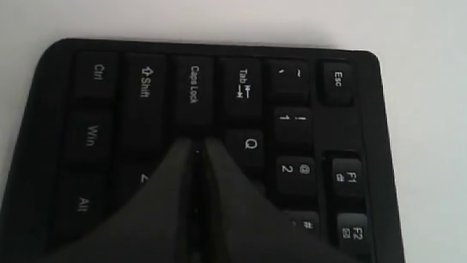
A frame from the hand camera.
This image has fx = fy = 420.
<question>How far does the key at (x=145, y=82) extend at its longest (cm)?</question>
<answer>3.8 cm</answer>
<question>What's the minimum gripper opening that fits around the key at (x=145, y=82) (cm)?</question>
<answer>1.5 cm</answer>
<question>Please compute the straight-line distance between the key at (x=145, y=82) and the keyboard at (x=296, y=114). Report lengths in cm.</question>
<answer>6.0 cm</answer>
